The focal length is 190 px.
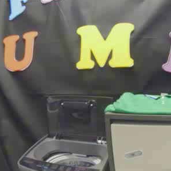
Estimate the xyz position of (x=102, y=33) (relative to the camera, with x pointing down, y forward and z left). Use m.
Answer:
(-0.368, 1.136, -0.084)

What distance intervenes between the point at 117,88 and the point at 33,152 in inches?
25.66

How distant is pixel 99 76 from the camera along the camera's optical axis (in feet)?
3.800

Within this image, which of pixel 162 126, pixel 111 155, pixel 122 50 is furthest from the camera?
pixel 122 50

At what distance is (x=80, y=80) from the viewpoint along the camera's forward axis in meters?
1.199

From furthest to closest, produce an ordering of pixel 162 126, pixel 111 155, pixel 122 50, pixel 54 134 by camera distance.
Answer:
pixel 122 50 > pixel 54 134 > pixel 111 155 > pixel 162 126

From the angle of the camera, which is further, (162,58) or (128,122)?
(162,58)

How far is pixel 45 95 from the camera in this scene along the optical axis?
4.237 feet

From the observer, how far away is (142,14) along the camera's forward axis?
1056 mm

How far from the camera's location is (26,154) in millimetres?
765

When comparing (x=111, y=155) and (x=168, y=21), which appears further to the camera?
(x=168, y=21)

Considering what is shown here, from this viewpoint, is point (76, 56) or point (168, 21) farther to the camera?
point (76, 56)

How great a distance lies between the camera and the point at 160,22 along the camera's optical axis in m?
1.026

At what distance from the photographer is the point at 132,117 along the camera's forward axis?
50.3 cm

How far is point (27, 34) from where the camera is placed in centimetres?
132.5

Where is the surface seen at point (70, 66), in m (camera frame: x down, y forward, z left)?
(-0.139, 1.217, 0.105)

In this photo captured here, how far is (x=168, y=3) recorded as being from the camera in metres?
0.998

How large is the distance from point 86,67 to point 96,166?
0.706 meters

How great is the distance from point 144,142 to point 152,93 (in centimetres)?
63.5

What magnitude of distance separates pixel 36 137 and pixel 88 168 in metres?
0.837

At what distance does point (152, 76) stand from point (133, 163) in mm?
694

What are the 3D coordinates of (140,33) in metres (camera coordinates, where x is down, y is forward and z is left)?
(-0.365, 1.063, -0.306)

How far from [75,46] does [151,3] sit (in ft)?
1.848
